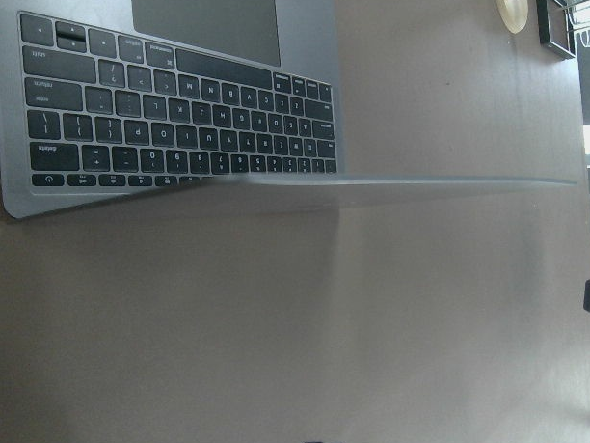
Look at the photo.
Q1. How far away from the viewer does the surface at [249, 241] sit? Reply in plain English.
A1. Roughly 14.8 inches.

Q2. which of the surface at [437, 434] and the surface at [132, 16] does the camera see from farther away
Reply in plain English.
A2. the surface at [437, 434]

Q3. How far away from the viewer does the surface at [581, 174] sit? Reply in plain English.
A3. Depth: 46.1 inches.

Q4. how far away is the surface at [338, 298] from the surface at [437, 434]
Reply in plain English.
A4. About 10.6 inches, straight-line.

Q5. Tell me the distance from the viewpoint to the surface at [275, 120]. Reply in plain English.
A5. Around 15.5 inches.

